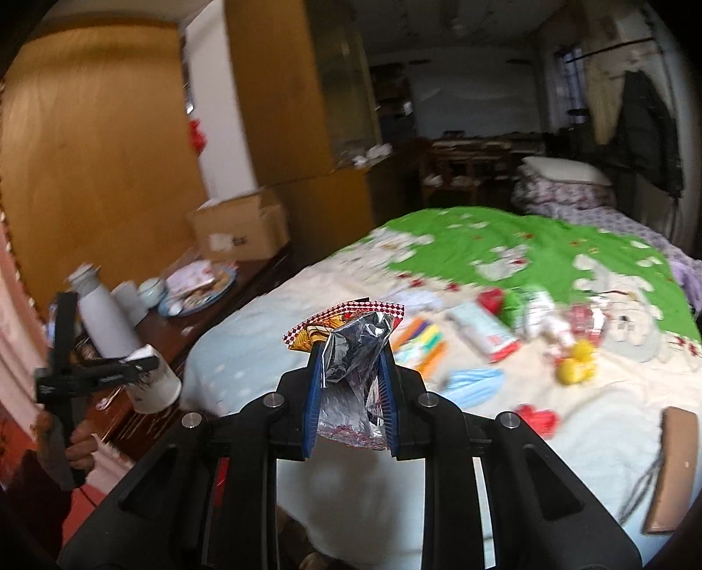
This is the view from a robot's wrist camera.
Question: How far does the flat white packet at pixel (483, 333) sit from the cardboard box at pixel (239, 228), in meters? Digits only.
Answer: 0.977

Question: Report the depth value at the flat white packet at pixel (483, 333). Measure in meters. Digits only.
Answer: 0.315

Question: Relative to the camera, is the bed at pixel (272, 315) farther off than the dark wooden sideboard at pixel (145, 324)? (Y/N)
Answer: N

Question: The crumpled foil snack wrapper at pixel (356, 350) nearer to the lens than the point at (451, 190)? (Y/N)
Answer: Y

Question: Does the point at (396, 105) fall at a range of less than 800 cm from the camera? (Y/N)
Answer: Y

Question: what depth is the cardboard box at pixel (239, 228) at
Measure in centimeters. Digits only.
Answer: 101.3

